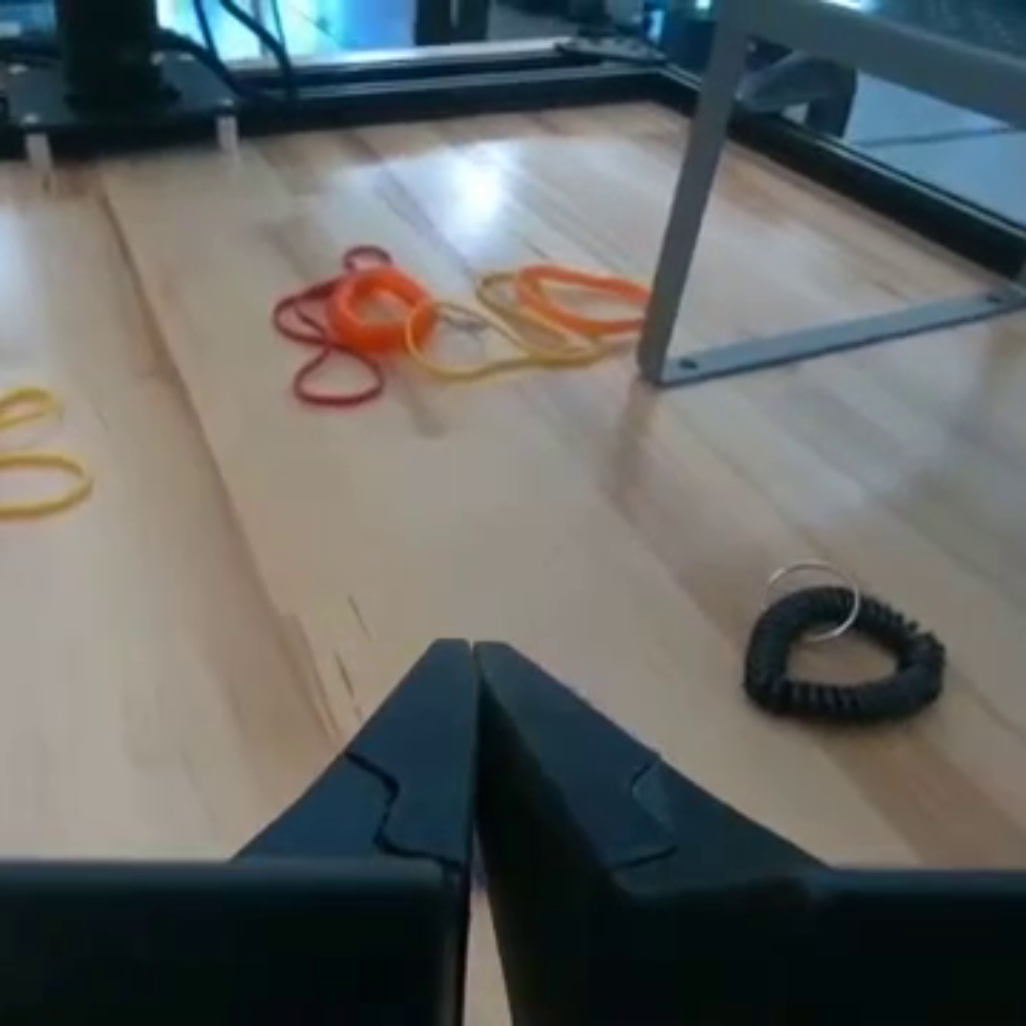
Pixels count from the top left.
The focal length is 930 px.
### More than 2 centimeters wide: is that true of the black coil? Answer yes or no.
Yes.

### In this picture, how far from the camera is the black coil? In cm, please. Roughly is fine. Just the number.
22

